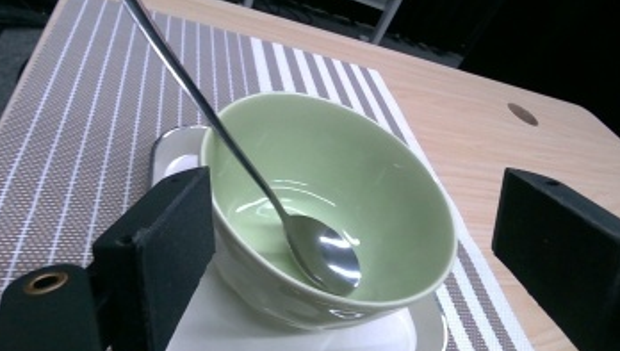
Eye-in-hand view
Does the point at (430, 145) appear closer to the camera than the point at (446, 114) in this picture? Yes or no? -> yes
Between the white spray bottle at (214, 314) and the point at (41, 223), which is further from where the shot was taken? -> I don't see any white spray bottle in this image.
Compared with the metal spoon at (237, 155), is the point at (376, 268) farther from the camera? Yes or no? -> yes
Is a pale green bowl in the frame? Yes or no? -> yes
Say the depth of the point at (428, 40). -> about 2517 millimetres
